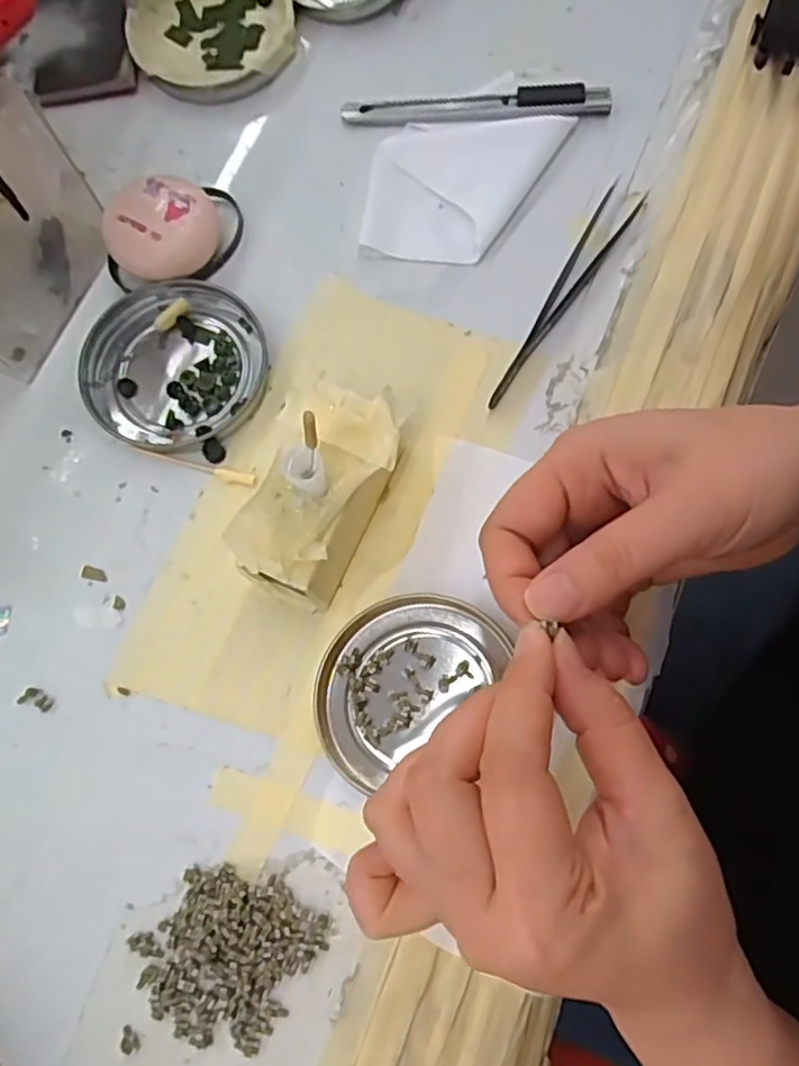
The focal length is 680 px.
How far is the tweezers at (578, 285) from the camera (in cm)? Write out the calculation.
Edges: (645, 193), (490, 411)
Physical size across the line of sight: about 11.9 cm
Size in pixels = sqrt((645 - 490)^2 + (411 - 193)^2) = 267 px
Depth = focal length * physical size / size in pixels = 680 * 11.9 / 267 = 30.3 cm
